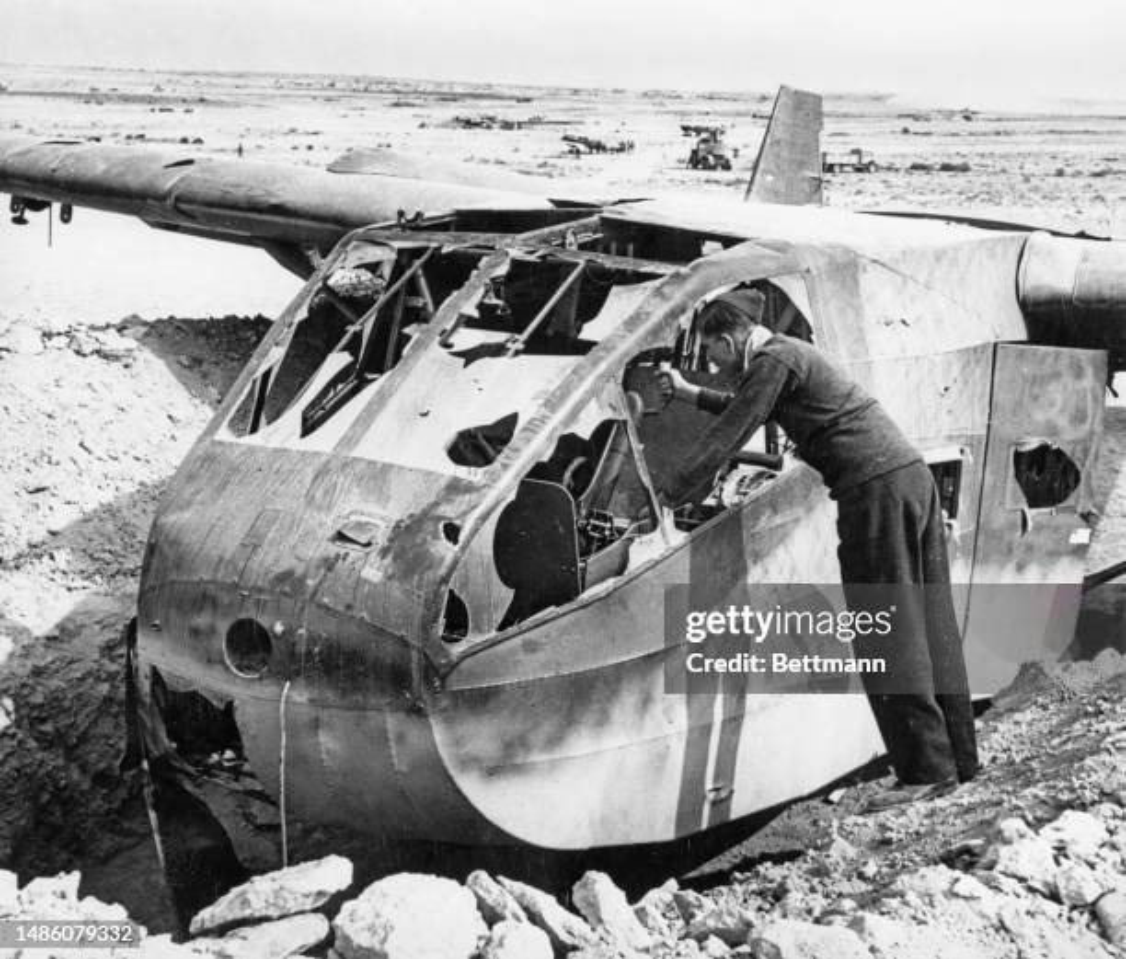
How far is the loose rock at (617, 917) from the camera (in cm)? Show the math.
Opposite edges: (581, 877), (648, 949)
True size ≈ 34.8 cm
Apparent size = √((648 - 581)² + (949 - 877)²) = 98 px
Focal length ≈ 1560 px
Depth = focal length × true size / apparent size = 1560 × 34.8 / 98 = 554.0 cm
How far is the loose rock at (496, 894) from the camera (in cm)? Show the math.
Opposite edges: (477, 869), (516, 922)
True size ≈ 22.6 cm
Apparent size = √((516 - 477)² + (922 - 869)²) = 66 px
Depth = focal length × true size / apparent size = 1560 × 22.6 / 66 = 534.2 cm
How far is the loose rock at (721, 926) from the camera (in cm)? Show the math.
Opposite edges: (691, 920), (752, 932)
True size ≈ 21.6 cm
Apparent size = √((752 - 691)² + (932 - 920)²) = 62 px
Depth = focal length × true size / apparent size = 1560 × 21.6 / 62 = 543.5 cm
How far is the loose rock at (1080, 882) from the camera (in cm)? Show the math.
Opposite edges: (1054, 887), (1106, 887)
True size ≈ 17.4 cm
Apparent size = 1106 - 1054 = 52 px
Depth = focal length × true size / apparent size = 1560 × 17.4 / 52 = 522.0 cm
